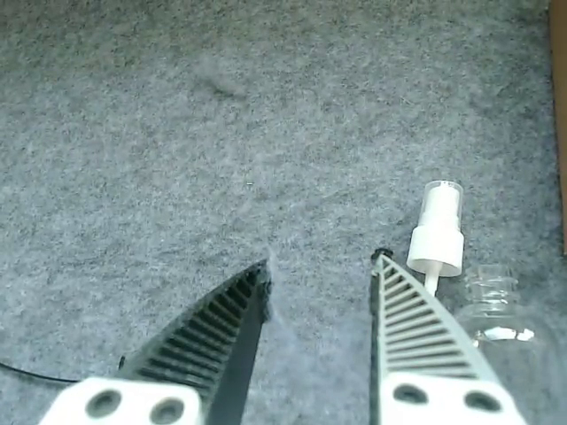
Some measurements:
direct distance the grey table at x=177, y=133–the spot at pixel x=422, y=78 ... 14.4 centimeters.
point-to-point distance the spot at pixel x=412, y=299–the spot at pixel x=500, y=112 ... 14.9 centimeters.
the spot at pixel x=466, y=106 to the spot at pixel x=301, y=326 straight line ... 14.3 centimeters.
distant one of the spot at pixel x=544, y=158, the grey table at x=177, y=133 ... The grey table at x=177, y=133.
distance camera to the spot at pixel x=466, y=106 ... 21.4 centimeters.
closest to lens, the spot at pixel x=412, y=299 or the spot at pixel x=422, y=78 ... The spot at pixel x=412, y=299.
measured depth of the spot at pixel x=500, y=112 ... 20.9 centimeters.
Euclidean the spot at pixel x=544, y=158–the spot at pixel x=359, y=106 ... 9.5 centimeters.
